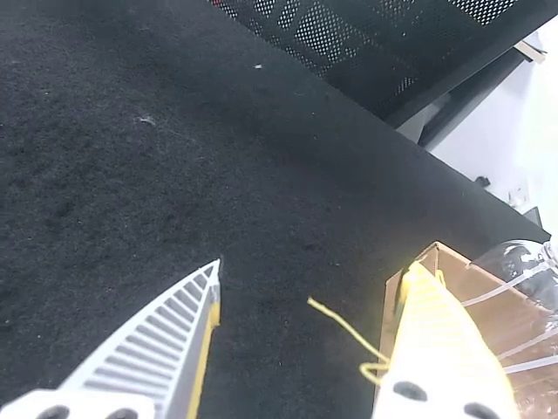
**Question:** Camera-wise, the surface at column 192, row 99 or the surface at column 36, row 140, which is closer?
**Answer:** The surface at column 36, row 140.

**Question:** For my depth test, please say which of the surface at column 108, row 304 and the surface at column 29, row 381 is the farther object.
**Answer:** The surface at column 108, row 304.

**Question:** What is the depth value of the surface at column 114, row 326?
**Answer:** 186 millimetres.

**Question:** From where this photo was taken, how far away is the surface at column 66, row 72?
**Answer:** 268 millimetres.

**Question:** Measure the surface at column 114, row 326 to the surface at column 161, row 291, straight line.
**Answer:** 28 millimetres.

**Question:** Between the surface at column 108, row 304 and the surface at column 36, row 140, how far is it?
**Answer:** 107 millimetres.

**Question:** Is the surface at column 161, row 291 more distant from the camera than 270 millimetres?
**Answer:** Nope.

